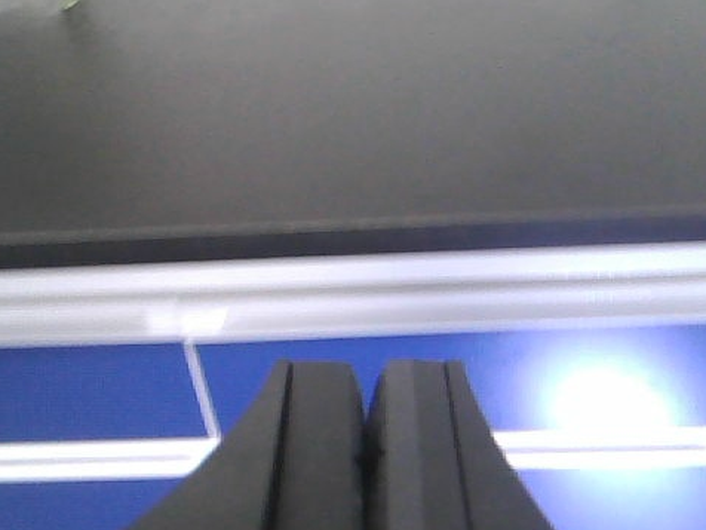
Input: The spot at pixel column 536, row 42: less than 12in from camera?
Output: no
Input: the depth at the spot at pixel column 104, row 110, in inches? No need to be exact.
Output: 19in
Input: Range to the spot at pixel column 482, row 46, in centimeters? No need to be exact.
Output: 52cm
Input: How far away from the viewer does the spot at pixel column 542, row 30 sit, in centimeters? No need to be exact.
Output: 53cm
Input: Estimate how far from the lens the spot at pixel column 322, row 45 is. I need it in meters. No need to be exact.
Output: 0.55m
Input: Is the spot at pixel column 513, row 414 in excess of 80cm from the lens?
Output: no
